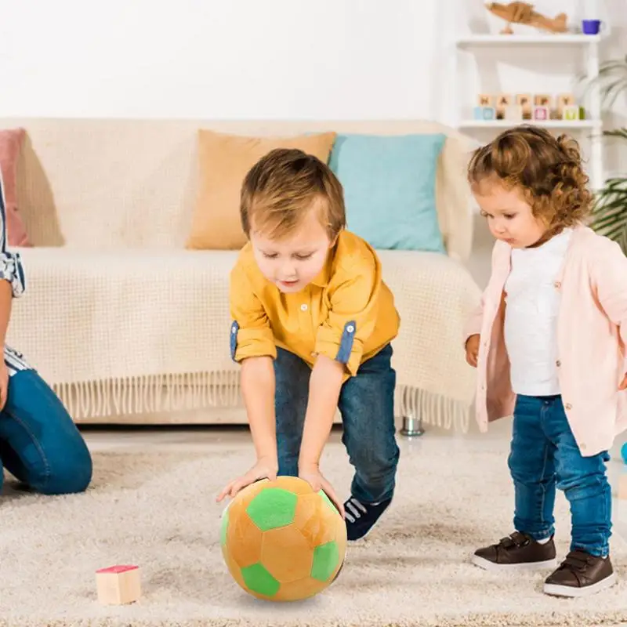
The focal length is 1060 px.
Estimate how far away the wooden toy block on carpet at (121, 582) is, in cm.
149.5
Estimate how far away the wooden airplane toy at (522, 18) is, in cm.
349.4
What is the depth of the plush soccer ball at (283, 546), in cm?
143.8
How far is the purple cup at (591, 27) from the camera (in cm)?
351.8
